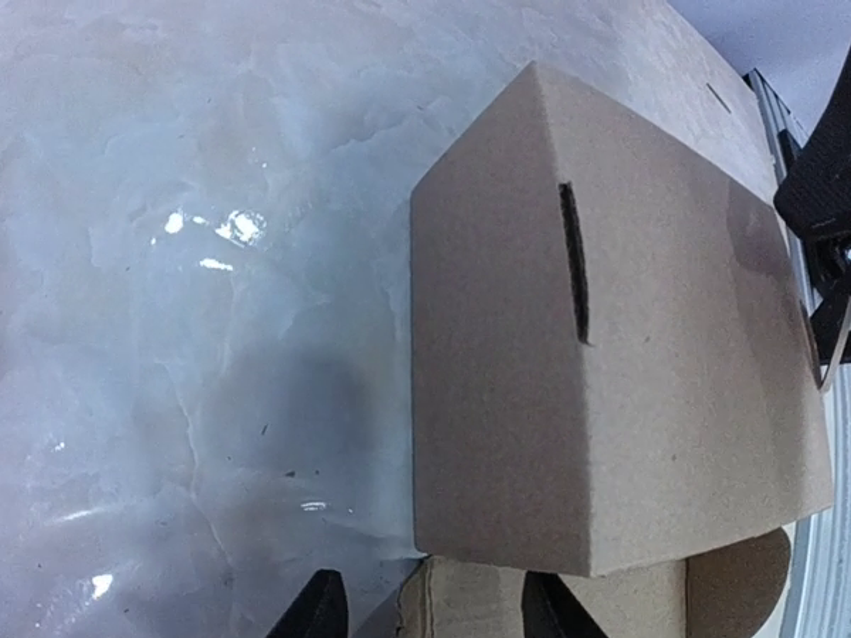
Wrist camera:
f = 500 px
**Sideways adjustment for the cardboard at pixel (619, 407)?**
2.9 cm right

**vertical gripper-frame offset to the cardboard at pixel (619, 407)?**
4.4 cm up

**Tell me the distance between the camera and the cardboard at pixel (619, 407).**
7.6 cm

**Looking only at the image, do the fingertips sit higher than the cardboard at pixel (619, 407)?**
no

